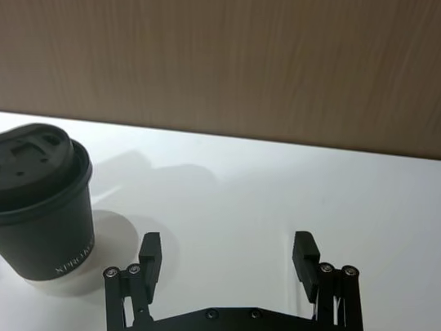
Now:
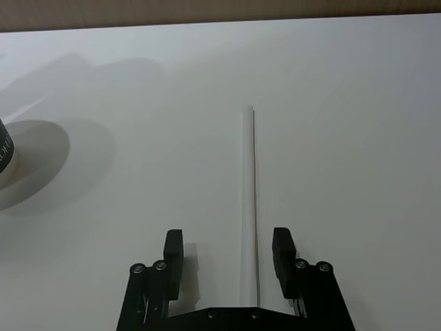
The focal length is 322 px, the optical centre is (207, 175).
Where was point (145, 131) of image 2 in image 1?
[204, 237]
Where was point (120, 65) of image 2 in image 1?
[181, 169]
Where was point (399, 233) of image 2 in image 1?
out of view
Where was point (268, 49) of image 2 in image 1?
[307, 173]
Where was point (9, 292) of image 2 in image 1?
out of view
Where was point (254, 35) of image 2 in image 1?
[295, 158]
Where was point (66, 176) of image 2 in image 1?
hidden
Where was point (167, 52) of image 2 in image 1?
[221, 163]
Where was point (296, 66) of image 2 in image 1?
[331, 194]
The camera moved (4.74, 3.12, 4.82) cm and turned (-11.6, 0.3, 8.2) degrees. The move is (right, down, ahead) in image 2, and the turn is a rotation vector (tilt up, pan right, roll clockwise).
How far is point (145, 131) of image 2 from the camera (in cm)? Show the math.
Match in image 1: (204, 237)
Lens distortion: small
With the camera's turn undone = (204, 237) rotated by (11.6, -0.3, -8.2) degrees = (206, 171)
Parallax in x = 206 - 145 = 61 px
Pixels from centre = 206 - 207 = -1 px
Depth = (focal length * move right - pixels from centre * move ahead) / parallax = (322 * 4.74 - (-1) * 4.82) / 61 = (1526.28 - (-4.82)) / 61 = 1531.1 / 61 = 25.1 cm
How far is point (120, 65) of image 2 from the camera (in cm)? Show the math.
Match in image 1: (181, 169)
Lens distortion: small
With the camera's turn undone = (181, 169) rotated by (11.6, -0.3, -8.2) degrees = (173, 107)
Parallax in x = 173 - 120 = 53 px
Pixels from centre = 173 - 207 = -34 px
Depth = (focal length * move right - pixels from centre * move ahead) / parallax = (322 * 4.74 - (-34) * 4.82) / 53 = (1526.28 - (-163.88)) / 53 = 1690.16 / 53 = 31.9 cm
